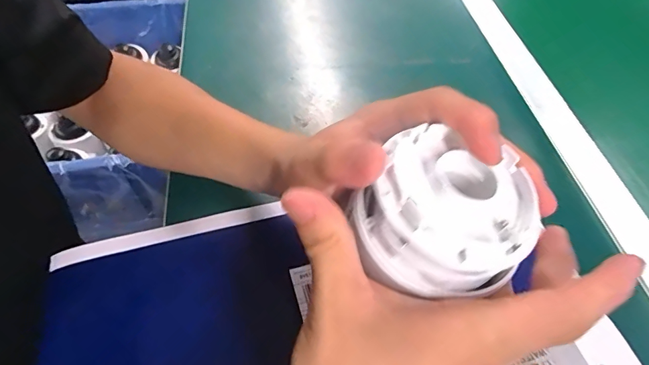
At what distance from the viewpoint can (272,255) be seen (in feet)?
0.97

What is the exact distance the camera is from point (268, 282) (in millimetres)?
286

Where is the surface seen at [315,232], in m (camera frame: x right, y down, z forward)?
(-0.004, 0.019, 0.159)

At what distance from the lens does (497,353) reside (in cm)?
14.0

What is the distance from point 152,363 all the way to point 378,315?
0.571 feet

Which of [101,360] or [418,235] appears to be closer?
[418,235]

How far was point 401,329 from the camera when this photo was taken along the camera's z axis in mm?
145

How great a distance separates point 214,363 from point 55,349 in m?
0.10

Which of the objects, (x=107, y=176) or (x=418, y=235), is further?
(x=107, y=176)

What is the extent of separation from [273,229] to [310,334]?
15.7 cm

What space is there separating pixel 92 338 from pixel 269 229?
13.2 centimetres

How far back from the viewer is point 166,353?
0.26 metres

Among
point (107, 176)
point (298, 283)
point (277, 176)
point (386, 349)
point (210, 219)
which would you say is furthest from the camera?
point (107, 176)

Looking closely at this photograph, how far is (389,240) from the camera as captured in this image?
16.1 centimetres

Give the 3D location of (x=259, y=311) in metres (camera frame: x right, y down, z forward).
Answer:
(-0.043, 0.087, 0.275)

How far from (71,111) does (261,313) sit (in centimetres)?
22.8

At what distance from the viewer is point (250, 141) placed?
261 millimetres

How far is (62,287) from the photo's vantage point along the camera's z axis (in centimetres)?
28.0

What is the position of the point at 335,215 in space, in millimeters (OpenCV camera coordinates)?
(4, 13, 160)

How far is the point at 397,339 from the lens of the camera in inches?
5.63

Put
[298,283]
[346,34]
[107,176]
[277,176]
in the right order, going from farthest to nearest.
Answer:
1. [346,34]
2. [107,176]
3. [298,283]
4. [277,176]

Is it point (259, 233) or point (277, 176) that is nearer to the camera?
point (277, 176)
